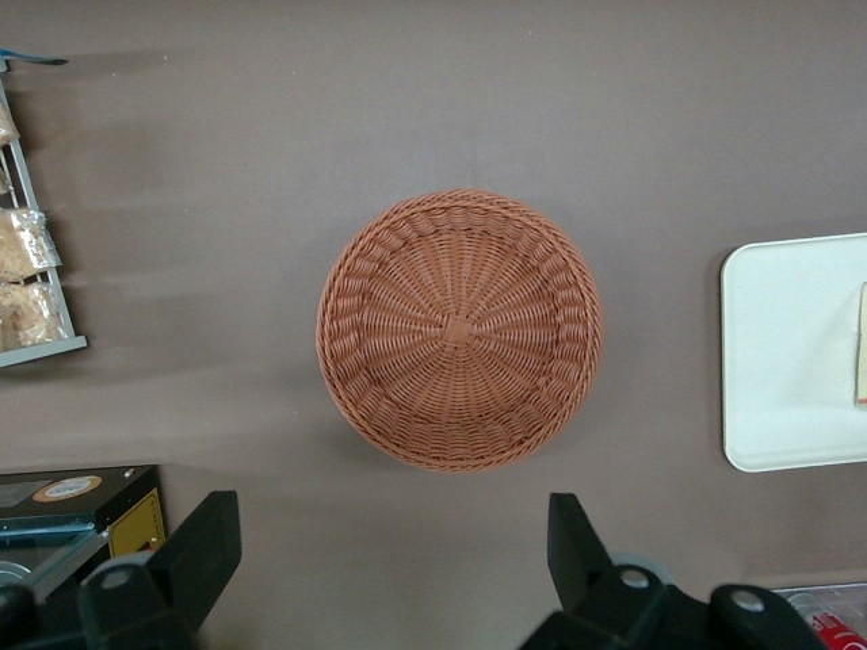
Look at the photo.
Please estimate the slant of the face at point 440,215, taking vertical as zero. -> 30°
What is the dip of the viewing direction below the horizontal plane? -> 82°
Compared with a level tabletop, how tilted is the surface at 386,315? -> 0°
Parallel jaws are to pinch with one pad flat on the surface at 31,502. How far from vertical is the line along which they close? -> 87°
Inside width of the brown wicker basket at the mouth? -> 27 cm
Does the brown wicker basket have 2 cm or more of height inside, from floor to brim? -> Yes
